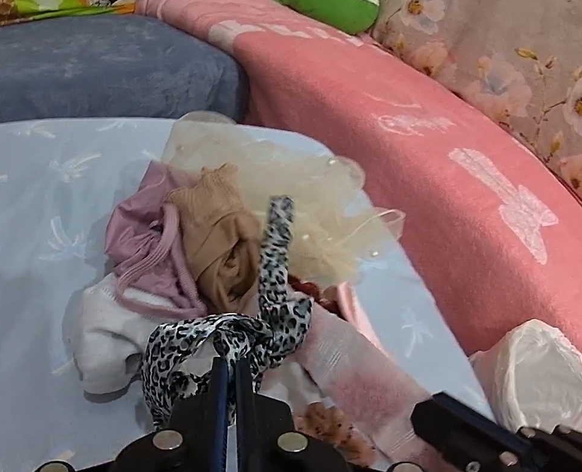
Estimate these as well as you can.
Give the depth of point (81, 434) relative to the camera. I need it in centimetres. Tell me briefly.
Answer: I'd estimate 15.2 centimeters.
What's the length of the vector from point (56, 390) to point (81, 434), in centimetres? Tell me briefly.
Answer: It comes to 3.0 centimeters.
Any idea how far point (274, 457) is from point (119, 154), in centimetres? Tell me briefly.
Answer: approx 32.4 centimeters
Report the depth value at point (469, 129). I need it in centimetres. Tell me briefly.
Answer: Approximately 71.7 centimeters.
